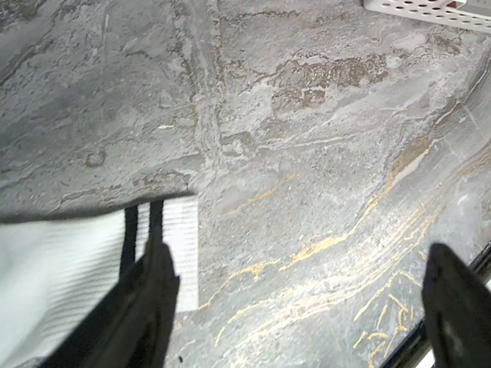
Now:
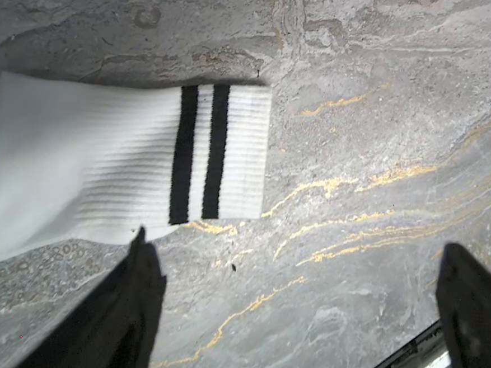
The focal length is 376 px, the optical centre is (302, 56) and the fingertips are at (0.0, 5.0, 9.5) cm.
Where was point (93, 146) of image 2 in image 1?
[55, 272]
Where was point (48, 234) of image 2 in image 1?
[18, 355]
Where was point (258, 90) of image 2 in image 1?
[186, 200]
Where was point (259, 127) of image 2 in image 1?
[190, 230]
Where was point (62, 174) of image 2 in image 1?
[30, 300]
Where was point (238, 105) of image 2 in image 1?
[171, 215]
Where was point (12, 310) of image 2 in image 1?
out of view
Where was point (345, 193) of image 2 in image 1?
[270, 273]
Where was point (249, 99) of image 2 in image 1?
[179, 208]
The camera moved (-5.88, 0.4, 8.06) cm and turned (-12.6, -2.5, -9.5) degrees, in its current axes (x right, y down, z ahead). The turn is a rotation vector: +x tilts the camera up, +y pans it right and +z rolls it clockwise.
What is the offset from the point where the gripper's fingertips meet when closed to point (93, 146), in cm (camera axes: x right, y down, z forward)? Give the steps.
Match in image 1: (55, 272)
Lens distortion: small
With the camera's turn undone = (55, 272) rotated by (12.6, 2.5, 9.5) degrees = (74, 133)
Shift in x = 74 - 93 = -19 px
Pixels from centre = 74 - 302 = -228 px
Depth = (focal length * move right - pixels from centre * move ahead) / shift = (376 * (-5.88) - (-228) * 8.06) / (-19) = (-2210.88 - (-1837.68)) / (-19) = -373.2 / (-19) = 19.6 cm
Right of the camera ≈ -10.9 cm
Down from the camera ≈ 4.4 cm
Offset = (right, down, depth) - fingertips = (-10.9, 4.4, 19.6) - (0.0, 5.0, 9.5) = (-10.9, -0.6, 10.1) cm
Between the fingers? no
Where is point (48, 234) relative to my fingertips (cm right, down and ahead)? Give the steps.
Match in image 1: (18, 355)
Lens distortion: small, but non-square pixels can throw off triangulation
Depth ≈ 19.2 cm
Right of the camera ≈ -12.9 cm
Down from the camera ≈ 8.5 cm
Offset = (right, down, depth) - fingertips = (-12.9, 8.5, 19.2) - (0.0, 5.0, 9.5) = (-12.9, 3.5, 9.7) cm
Between the fingers? no
